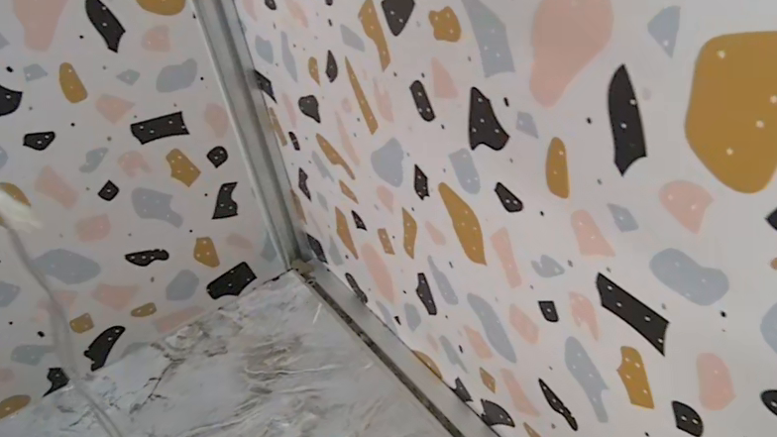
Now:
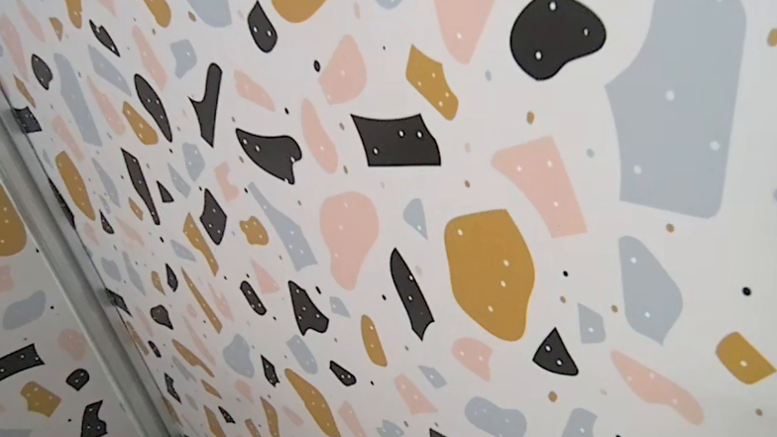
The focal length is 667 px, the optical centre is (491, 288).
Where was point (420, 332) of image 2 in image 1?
[623, 166]
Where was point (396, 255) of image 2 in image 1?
[622, 72]
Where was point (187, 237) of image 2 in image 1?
[361, 23]
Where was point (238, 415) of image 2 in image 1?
[372, 223]
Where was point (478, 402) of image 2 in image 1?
[671, 255]
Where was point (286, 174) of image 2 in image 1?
out of view
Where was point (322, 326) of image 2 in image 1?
[499, 143]
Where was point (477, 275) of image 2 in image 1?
[725, 110]
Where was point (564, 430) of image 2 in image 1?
out of view
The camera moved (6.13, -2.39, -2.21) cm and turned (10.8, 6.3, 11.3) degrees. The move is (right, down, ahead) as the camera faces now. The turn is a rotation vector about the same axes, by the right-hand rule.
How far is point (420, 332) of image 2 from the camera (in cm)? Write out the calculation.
Match in image 1: (623, 166)
Lens distortion: small, but non-square pixels can throw off triangulation
Depth by eye ~ 36.3 cm
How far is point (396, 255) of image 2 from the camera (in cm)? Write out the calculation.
Match in image 1: (622, 72)
Lens distortion: small, but non-square pixels can throw off triangulation
Depth by eye ~ 34.6 cm
